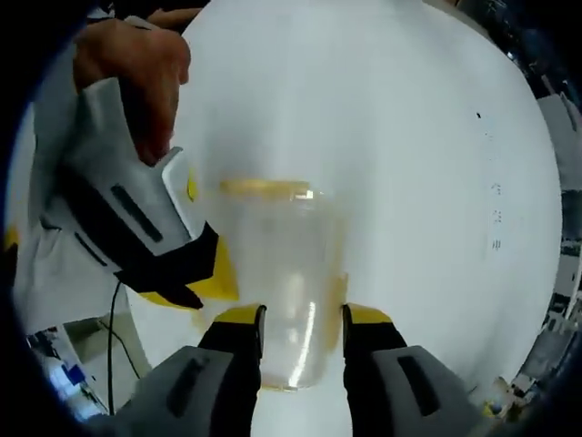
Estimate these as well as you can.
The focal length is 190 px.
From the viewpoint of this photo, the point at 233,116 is 8 in away.
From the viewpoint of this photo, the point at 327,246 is 8 in away.
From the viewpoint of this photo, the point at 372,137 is 7 in away.
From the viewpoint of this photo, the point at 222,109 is 8 in away.
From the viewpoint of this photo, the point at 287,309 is 8 in away.
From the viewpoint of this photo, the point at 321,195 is 8 in away.
